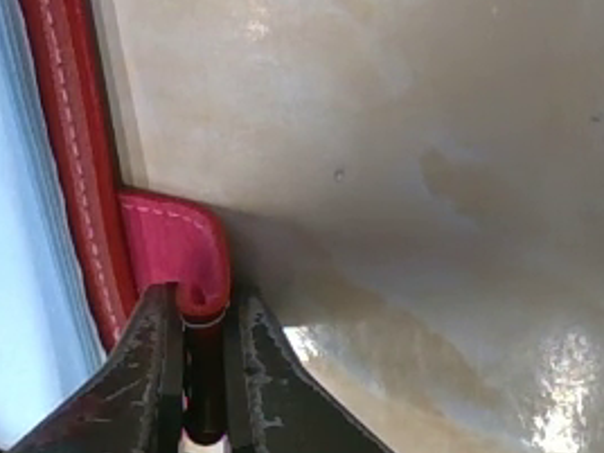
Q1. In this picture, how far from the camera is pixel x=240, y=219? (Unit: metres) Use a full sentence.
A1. The distance from the camera to pixel x=240, y=219 is 0.141 metres.

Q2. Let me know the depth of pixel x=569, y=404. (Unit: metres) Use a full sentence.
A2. From the lens, pixel x=569, y=404 is about 0.131 metres away.

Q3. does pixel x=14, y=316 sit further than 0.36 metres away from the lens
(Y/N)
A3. N

